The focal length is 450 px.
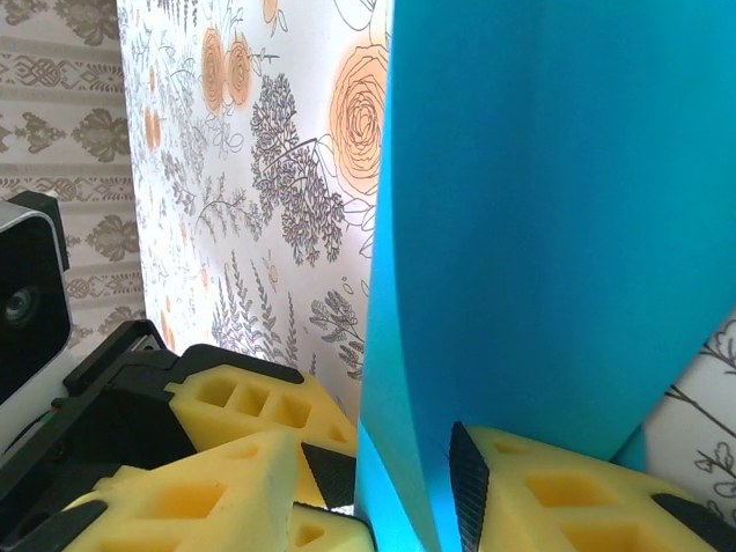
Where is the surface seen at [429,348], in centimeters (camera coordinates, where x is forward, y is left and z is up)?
(8.4, -1.2, -1.4)

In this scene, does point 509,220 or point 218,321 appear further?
point 218,321

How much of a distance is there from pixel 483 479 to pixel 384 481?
33 millimetres

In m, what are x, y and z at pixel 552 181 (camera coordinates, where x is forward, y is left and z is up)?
(0.072, -0.030, 0.015)

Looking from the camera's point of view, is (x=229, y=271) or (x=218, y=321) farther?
(x=218, y=321)

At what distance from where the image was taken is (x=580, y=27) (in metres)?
0.065

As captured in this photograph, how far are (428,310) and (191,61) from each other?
249 millimetres

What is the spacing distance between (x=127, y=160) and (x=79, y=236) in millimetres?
126

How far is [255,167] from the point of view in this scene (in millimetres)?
197

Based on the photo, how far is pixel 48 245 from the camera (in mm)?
107

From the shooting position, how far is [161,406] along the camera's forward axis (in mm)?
127

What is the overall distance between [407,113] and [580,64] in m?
0.027

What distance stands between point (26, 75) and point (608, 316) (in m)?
0.689

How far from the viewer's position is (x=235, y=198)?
0.224 metres

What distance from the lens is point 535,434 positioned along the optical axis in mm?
82

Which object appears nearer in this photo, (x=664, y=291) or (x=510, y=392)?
(x=664, y=291)

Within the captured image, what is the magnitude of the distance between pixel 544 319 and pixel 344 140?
0.082 m

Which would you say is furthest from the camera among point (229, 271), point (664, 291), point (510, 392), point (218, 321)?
point (218, 321)

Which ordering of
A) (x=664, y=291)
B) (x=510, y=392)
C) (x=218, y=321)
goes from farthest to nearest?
(x=218, y=321)
(x=510, y=392)
(x=664, y=291)

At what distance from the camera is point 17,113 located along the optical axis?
54.3 cm

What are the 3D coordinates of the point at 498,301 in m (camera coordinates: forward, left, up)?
(0.081, -0.023, -0.005)

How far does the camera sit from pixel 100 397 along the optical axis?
0.128 m

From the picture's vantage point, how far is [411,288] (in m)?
0.081
